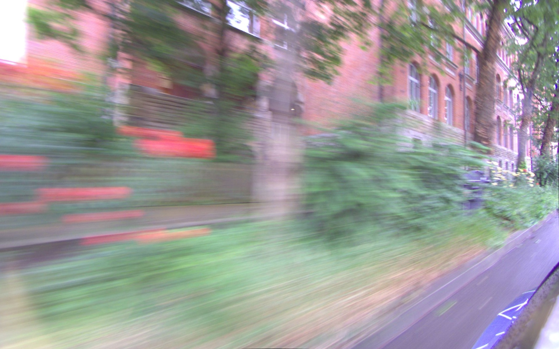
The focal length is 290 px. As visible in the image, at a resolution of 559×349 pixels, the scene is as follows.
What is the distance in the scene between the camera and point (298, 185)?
3.67m

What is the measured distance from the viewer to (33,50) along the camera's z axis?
65.9 inches

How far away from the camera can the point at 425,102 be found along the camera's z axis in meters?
17.3

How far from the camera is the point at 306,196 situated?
15.9 feet

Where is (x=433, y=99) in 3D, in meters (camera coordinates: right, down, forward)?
(10.33, -4.54, 18.86)

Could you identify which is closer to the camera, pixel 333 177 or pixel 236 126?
pixel 333 177

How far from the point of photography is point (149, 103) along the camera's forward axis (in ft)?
43.9

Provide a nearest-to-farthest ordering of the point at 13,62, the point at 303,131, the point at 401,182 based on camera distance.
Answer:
the point at 13,62 < the point at 401,182 < the point at 303,131

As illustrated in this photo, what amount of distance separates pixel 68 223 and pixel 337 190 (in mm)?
4717

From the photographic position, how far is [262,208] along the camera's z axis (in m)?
7.89

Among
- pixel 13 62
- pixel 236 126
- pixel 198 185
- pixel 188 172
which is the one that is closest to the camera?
pixel 13 62

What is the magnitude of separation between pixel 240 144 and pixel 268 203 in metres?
9.04

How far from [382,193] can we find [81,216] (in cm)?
518

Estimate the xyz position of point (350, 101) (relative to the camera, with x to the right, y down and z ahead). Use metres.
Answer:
(1.02, -0.90, 3.91)

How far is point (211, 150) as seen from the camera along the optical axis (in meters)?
7.79

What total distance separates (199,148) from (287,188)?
17.1ft

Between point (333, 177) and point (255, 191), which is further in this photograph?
point (255, 191)

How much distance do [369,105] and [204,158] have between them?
486 centimetres

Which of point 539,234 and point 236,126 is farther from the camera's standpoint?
point 236,126

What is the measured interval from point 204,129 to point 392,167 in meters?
5.22

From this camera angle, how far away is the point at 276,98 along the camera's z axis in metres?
3.47

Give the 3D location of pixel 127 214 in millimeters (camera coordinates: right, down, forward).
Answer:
(-2955, 829, 5760)

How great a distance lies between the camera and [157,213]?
613cm
